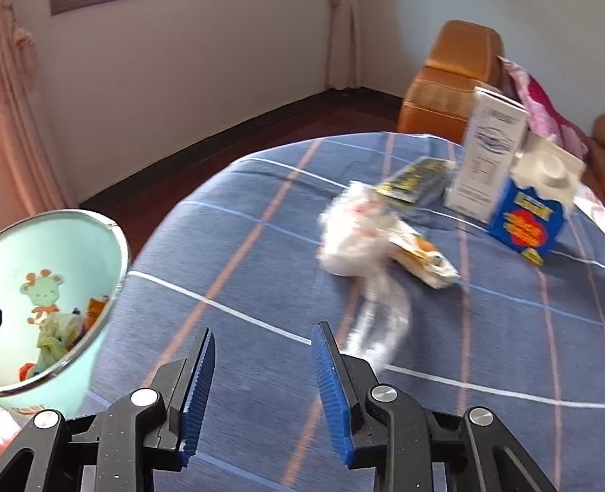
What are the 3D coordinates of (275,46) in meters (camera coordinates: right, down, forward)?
(-0.124, -1.164, 1.693)

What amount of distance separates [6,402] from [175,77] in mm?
1427

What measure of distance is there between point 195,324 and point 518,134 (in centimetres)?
32.3

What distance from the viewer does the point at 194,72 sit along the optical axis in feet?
4.335

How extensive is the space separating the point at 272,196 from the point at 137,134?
1193mm

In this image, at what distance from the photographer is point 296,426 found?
0.533 ft

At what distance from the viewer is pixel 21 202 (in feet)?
2.707

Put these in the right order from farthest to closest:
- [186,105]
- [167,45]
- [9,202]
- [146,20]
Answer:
1. [186,105]
2. [167,45]
3. [146,20]
4. [9,202]

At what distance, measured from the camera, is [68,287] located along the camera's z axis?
1.137 feet

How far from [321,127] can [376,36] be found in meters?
0.956

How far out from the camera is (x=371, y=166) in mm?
376

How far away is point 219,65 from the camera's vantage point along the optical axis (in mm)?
1425

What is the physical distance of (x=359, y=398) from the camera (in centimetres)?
8.0

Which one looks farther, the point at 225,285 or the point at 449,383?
the point at 225,285

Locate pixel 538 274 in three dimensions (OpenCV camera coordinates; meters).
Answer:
(0.239, 0.026, 0.272)

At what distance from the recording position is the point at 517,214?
11.16 inches

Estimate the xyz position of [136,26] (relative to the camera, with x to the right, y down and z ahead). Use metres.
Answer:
(-0.605, -0.857, 0.958)

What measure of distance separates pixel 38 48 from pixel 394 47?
2.301m

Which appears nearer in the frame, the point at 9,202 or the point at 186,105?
the point at 9,202

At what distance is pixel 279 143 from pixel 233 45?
618mm

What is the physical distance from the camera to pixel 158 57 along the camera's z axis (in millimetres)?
1123

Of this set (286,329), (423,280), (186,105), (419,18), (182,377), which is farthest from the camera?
(419,18)

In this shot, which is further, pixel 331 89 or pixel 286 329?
pixel 331 89
